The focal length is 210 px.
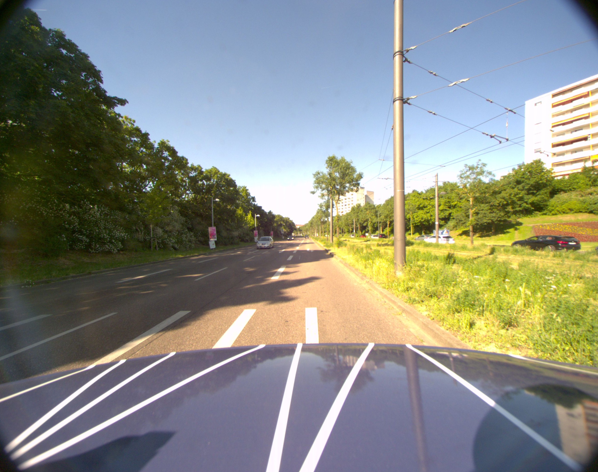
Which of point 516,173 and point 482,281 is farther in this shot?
point 516,173

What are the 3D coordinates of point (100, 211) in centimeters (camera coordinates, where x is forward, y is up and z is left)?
(1632, 185, 1518)

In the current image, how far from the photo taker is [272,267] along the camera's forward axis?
11371mm

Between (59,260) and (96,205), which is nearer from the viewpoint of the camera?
(59,260)

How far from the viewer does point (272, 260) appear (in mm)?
14720

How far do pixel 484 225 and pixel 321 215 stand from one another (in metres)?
30.8

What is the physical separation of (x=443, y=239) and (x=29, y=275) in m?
34.4

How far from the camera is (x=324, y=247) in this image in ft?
77.3

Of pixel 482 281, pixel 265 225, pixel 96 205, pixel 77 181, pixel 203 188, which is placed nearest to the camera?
pixel 482 281

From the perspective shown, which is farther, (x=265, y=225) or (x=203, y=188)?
(x=265, y=225)

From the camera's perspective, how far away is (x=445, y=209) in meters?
45.9

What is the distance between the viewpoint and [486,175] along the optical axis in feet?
58.5

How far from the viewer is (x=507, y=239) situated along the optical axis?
31.6m

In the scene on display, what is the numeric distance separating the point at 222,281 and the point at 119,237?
12523 mm

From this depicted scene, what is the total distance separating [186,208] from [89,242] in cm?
1410

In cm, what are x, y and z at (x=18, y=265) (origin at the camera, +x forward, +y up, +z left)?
(1028, -142, 1353)

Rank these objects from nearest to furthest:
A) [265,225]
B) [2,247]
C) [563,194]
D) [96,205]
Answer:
[2,247], [96,205], [563,194], [265,225]

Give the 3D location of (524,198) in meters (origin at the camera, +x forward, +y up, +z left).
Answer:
(34.80, 6.11, -37.30)

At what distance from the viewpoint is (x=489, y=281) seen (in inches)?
215

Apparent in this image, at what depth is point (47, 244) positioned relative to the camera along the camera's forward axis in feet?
40.1

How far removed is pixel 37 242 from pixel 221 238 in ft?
69.0

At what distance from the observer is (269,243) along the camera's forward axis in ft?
88.5

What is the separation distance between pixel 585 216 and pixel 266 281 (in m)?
49.6
